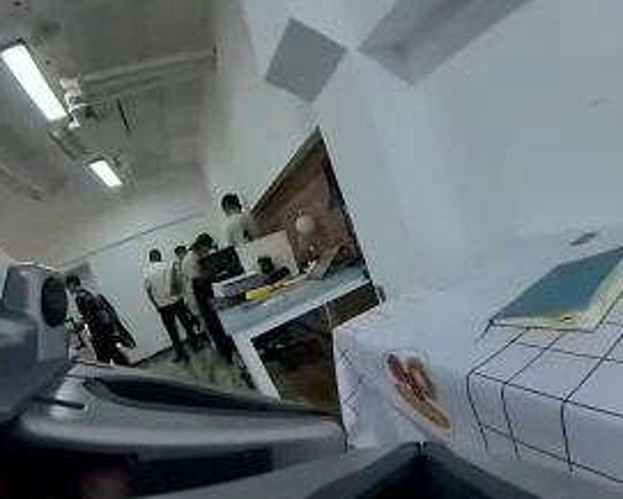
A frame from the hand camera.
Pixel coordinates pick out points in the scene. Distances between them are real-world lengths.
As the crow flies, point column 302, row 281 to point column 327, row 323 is 118.0 cm.
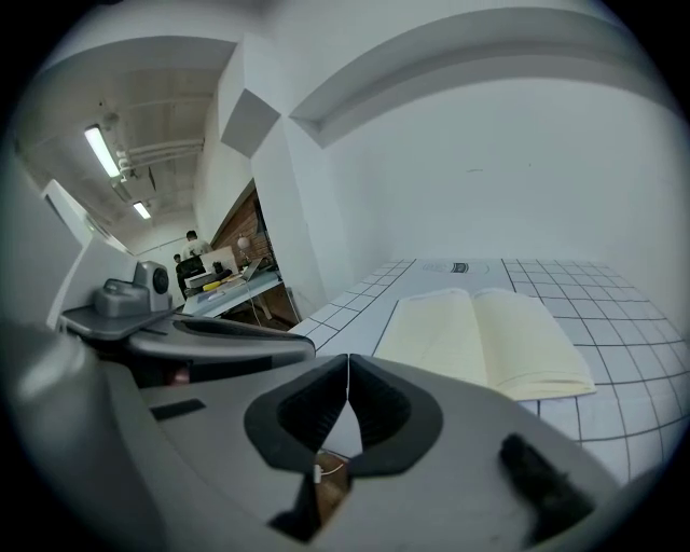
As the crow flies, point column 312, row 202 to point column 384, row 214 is 30.0 cm.
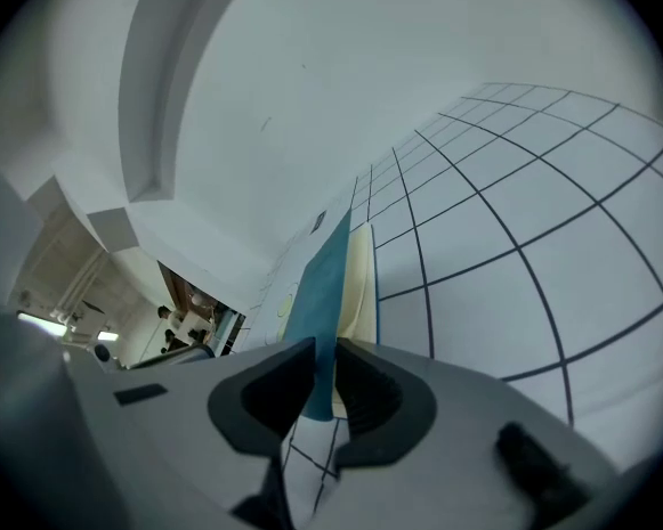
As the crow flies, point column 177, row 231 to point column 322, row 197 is 66.9 cm.
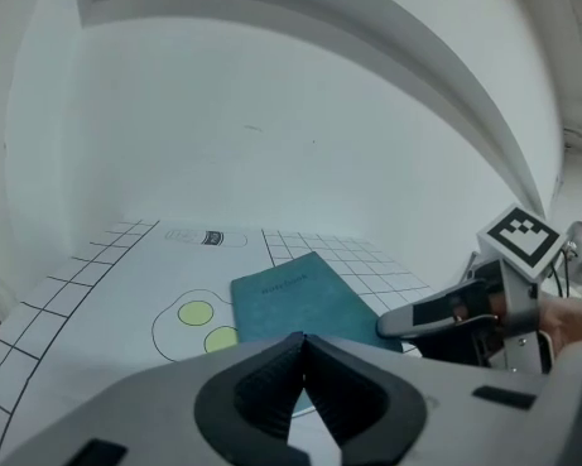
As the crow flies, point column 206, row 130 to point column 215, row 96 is 9.1 cm.
